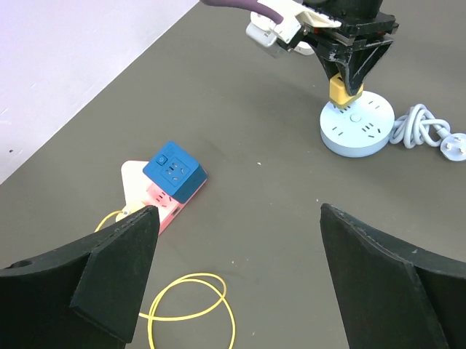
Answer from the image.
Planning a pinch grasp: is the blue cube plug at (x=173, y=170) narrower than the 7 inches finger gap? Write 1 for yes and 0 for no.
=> 1
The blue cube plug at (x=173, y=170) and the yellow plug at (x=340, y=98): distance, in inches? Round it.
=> 10 inches.
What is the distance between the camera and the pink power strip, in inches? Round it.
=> 17 inches.
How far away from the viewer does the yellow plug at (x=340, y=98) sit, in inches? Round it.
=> 15 inches.
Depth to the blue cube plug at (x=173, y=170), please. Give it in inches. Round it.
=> 15 inches.
